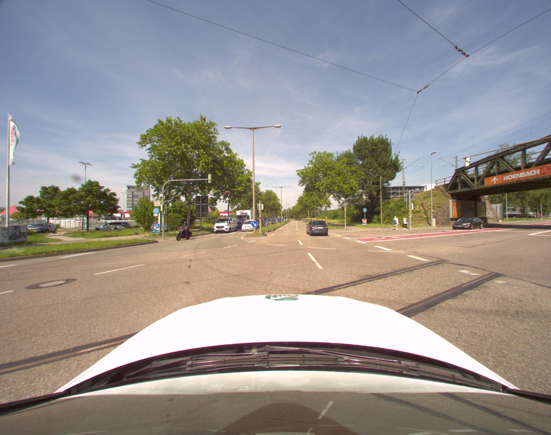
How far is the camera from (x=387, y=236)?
54.9 ft

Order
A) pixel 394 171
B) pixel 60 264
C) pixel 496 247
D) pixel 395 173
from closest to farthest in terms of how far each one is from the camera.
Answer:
pixel 60 264 → pixel 496 247 → pixel 394 171 → pixel 395 173

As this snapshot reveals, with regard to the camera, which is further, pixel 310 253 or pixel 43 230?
pixel 43 230

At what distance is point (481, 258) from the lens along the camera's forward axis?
24.1 feet

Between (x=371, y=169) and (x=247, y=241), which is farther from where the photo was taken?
(x=371, y=169)

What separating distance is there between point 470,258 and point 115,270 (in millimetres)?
12008

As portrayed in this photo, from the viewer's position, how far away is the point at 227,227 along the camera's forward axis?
25.6 meters

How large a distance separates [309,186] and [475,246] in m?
26.7

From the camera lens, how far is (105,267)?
7.17 metres

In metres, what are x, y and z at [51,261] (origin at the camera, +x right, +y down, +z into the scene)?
(-9.73, 1.91, 8.79)

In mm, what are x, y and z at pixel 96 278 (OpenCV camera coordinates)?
(-5052, 1702, 5695)

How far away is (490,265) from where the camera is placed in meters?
6.34

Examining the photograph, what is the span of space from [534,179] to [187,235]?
114 ft

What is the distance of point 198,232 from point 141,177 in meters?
8.23

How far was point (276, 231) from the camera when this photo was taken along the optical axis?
84.5 feet

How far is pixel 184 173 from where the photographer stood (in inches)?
893

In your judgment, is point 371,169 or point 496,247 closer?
point 496,247

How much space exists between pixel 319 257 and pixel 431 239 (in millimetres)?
10852

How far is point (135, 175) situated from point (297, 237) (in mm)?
17917

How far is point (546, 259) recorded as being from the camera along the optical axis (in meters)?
7.10

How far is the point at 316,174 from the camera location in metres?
32.8

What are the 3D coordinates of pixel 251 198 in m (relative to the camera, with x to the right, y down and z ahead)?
(-7.32, -4.67, 53.55)

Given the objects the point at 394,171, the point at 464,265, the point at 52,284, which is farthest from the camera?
the point at 394,171
